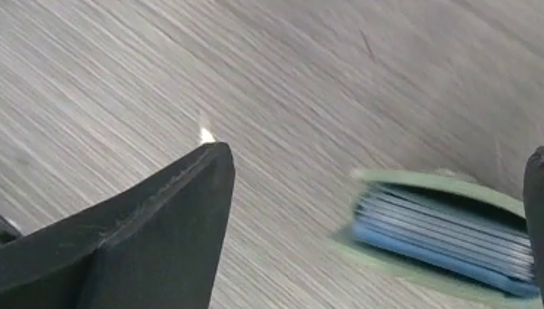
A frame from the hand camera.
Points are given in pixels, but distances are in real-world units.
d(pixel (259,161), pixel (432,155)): 0.085 m
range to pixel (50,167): 0.361 m
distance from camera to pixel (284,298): 0.313 m
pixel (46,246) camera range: 0.095 m
